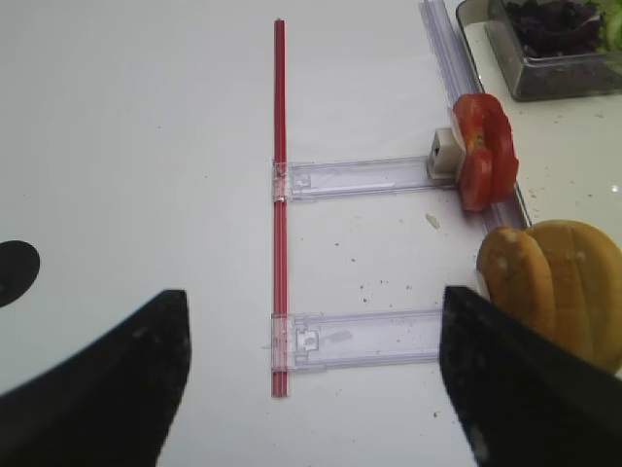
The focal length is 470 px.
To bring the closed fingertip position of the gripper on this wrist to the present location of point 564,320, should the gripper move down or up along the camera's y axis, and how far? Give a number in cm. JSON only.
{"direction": "down", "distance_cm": 3.2}

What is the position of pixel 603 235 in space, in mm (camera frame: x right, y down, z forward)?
(157, 13, 259)

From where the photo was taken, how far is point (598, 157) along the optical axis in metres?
0.40

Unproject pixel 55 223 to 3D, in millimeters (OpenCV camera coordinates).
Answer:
(-216, 10, 405)

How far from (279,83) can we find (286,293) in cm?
22.7

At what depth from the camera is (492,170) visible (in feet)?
1.10

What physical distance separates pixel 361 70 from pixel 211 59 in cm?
15.9

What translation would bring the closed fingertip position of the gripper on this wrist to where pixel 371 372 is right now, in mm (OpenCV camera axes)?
(39, 79, 197)

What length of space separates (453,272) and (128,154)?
0.998 feet

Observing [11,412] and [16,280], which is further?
[16,280]

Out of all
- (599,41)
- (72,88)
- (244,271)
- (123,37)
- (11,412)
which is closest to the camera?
(11,412)

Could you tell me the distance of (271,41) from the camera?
0.52 m

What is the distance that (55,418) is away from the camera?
0.209ft

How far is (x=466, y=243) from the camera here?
365 mm

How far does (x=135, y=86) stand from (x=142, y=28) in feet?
0.31

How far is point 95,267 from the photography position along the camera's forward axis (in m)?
0.38

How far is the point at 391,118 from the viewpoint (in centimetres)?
44.1

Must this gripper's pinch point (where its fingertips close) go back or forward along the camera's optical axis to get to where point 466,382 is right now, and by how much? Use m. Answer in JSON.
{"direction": "back", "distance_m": 0.017}

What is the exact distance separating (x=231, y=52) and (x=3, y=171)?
249mm

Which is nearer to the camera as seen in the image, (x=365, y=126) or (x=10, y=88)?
(x=365, y=126)

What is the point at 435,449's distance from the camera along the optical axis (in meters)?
0.29

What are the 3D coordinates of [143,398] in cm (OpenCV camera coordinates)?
(-3.3, 3.6, 9.3)

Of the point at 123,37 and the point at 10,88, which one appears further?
the point at 123,37

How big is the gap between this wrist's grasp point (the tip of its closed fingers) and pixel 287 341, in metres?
0.22

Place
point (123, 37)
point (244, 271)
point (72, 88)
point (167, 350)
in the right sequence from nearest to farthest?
point (167, 350) → point (244, 271) → point (72, 88) → point (123, 37)

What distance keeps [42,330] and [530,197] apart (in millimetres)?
386

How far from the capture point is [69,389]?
73 millimetres
